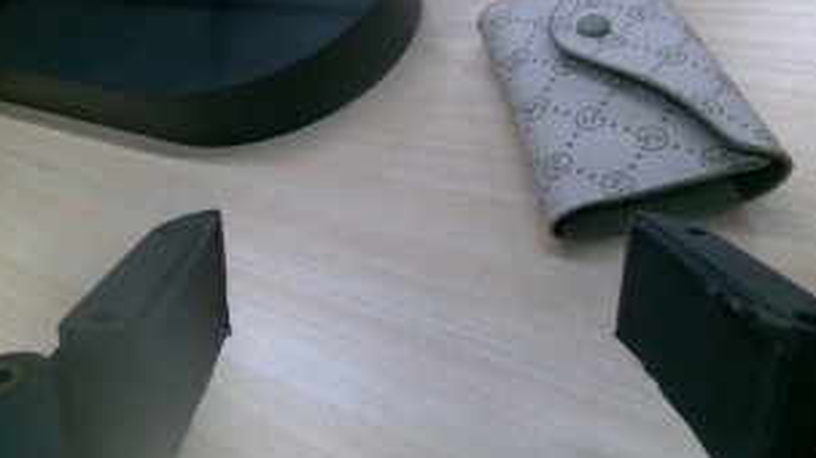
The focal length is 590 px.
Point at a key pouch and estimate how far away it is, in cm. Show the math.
Position in the image: (647, 136)
Endpoints: (522, 134), (717, 64)
Span in the image = √((717 - 522)² + (134 - 64)²) = 207 px
Actual span ≈ 6.0 cm
Distance from the camera = focal length × actual span / span in the image = 590 × 6.0 / 207 = 17.1 cm
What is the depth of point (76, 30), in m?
0.326
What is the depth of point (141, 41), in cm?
30.2
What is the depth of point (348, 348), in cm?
17.2
